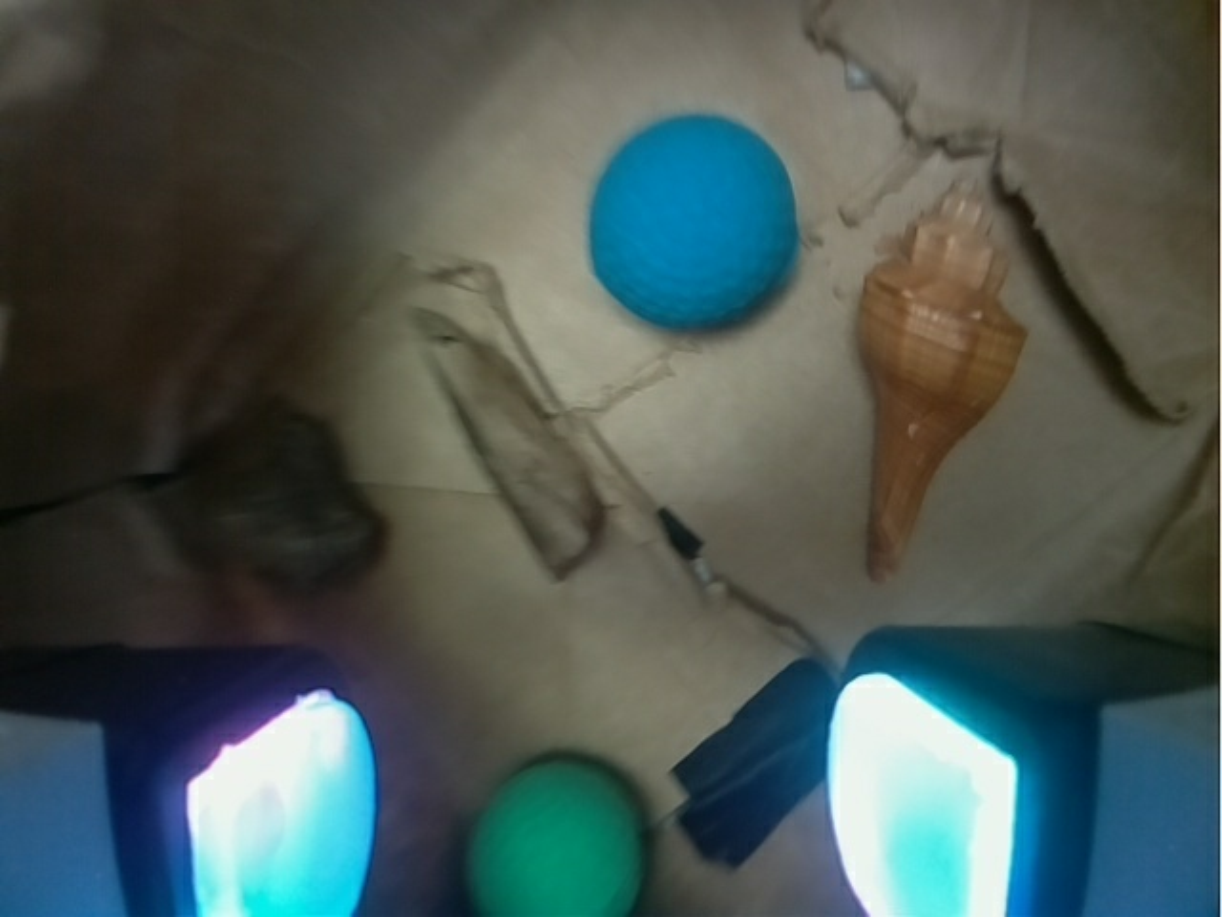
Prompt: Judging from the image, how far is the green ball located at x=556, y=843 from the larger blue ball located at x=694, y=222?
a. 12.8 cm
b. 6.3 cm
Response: a

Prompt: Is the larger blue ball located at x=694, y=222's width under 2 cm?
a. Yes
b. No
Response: b

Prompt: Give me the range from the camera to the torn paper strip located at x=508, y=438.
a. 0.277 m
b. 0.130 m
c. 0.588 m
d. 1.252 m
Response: b

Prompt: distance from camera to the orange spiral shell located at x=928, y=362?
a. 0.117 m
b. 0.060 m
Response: a

